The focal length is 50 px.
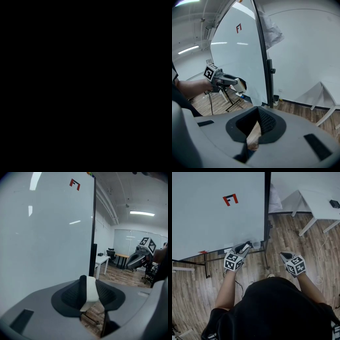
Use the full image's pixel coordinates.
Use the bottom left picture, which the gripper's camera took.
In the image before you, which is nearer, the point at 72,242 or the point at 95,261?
the point at 72,242

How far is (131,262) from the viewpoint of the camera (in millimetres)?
191

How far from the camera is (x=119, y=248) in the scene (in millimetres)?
2787

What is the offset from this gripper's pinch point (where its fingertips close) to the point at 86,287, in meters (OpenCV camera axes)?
(-0.008, 0.010, -0.021)

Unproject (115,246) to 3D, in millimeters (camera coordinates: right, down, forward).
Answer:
(2114, -667, 2895)

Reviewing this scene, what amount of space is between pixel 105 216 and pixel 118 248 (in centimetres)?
215.2

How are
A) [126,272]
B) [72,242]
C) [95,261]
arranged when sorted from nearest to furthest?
1. [72,242]
2. [95,261]
3. [126,272]

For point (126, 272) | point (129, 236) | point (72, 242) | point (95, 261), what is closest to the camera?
point (72, 242)

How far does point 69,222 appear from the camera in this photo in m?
0.128

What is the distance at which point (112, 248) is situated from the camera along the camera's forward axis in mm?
3028

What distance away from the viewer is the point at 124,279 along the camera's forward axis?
1.500 m

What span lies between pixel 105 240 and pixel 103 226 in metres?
0.824

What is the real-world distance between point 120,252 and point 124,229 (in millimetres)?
1533

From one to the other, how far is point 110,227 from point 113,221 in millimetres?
432

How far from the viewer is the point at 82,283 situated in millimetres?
95

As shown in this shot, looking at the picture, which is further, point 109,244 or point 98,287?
point 109,244

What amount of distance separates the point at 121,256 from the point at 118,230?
1.746 metres

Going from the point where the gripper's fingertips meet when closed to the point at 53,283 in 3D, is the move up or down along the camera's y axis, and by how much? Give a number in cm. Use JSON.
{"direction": "down", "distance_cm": 3.1}

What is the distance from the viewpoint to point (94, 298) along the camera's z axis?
0.072 m

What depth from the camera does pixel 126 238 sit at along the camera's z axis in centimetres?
245.3

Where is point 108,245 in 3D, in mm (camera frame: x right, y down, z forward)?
(1637, -710, 3026)

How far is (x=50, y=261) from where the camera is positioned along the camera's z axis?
11.4 cm

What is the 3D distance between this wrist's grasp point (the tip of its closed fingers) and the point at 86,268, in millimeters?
139

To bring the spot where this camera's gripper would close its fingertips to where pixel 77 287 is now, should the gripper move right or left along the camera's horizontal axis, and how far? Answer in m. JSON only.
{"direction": "left", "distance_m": 0.026}

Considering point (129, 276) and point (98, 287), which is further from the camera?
point (129, 276)

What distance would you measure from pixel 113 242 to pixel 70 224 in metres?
3.542

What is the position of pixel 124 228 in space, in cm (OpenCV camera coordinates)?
(263.0, -184.7, 240.8)
